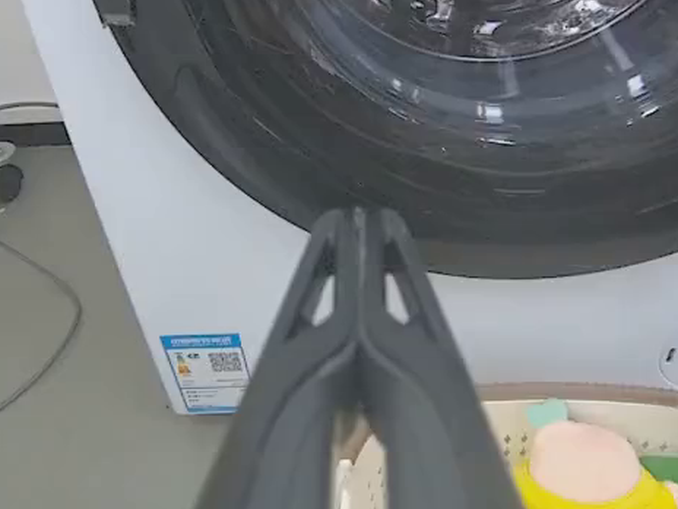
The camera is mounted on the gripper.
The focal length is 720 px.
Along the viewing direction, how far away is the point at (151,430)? roughly 72.2 centimetres
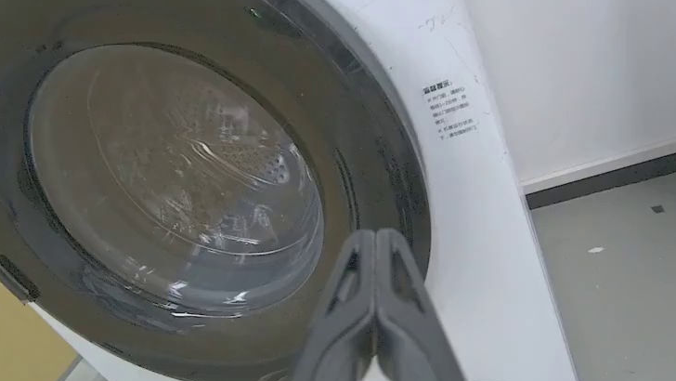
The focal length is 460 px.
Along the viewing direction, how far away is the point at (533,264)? roughly 41.1 centimetres
